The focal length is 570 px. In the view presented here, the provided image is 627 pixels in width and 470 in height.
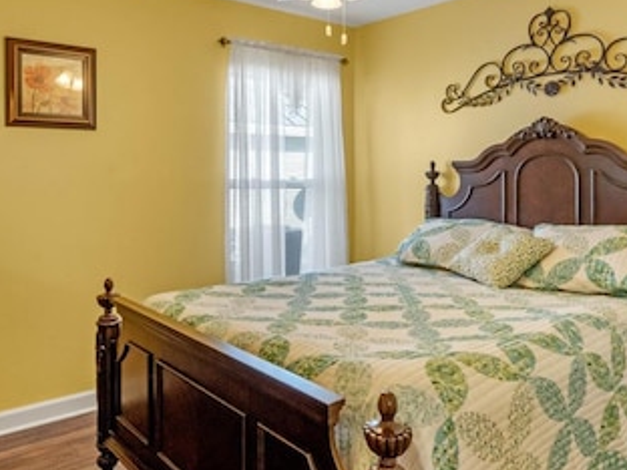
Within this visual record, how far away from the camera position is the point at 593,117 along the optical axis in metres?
3.17

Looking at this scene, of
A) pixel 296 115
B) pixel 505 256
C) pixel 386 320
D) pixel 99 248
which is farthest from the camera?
pixel 296 115

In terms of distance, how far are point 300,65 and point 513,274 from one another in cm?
221

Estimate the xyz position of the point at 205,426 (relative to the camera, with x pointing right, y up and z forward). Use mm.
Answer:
(-361, -630, 1972)

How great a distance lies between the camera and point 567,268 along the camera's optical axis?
105 inches

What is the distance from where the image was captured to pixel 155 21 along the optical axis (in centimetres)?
343

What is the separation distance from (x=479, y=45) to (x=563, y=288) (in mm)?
1809

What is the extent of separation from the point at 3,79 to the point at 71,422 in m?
1.90

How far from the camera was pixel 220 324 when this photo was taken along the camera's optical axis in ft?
6.90

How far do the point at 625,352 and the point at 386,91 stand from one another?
2.77 m

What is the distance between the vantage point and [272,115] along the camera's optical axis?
396cm

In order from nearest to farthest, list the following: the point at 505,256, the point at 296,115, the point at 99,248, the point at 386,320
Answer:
1. the point at 386,320
2. the point at 505,256
3. the point at 99,248
4. the point at 296,115

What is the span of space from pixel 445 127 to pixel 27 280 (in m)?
2.79

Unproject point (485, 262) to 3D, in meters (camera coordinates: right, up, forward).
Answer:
(0.85, -0.12, 2.88)

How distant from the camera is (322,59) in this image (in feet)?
13.9

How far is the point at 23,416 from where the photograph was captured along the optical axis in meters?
3.12

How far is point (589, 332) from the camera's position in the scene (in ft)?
6.69

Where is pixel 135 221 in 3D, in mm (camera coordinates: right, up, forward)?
(-1090, 92, 3474)

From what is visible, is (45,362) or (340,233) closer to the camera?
(45,362)

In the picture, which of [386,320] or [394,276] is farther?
[394,276]

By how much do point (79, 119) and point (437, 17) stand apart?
249cm

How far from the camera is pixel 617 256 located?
259 cm

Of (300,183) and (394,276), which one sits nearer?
(394,276)
